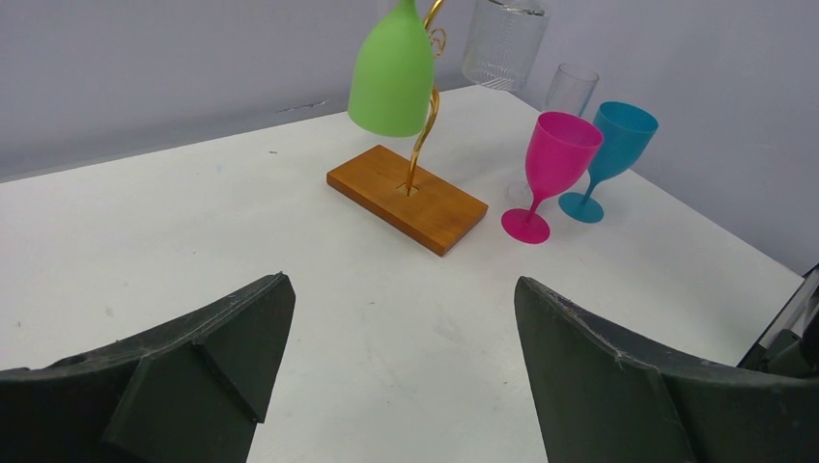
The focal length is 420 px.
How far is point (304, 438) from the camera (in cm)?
36.9
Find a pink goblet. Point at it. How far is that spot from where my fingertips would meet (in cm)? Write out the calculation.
Where the fingertips would meet: at (401, 282), depth ~ 14.9 cm
Pink goblet: at (564, 149), depth ~ 49.1 cm
Ahead = object depth - fingertip depth = 49.1 - 14.9 = 34.2 cm
Right of the fingertips ~ 18.0 cm
Down from the fingertips ~ -11.8 cm
Straight-line distance = sqrt(ahead**2 + right**2 + down**2) = sqrt(34.2**2 + 18.0**2 + (-11.8)**2) = 40.4 cm
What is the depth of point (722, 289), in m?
0.60
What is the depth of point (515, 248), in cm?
58.7
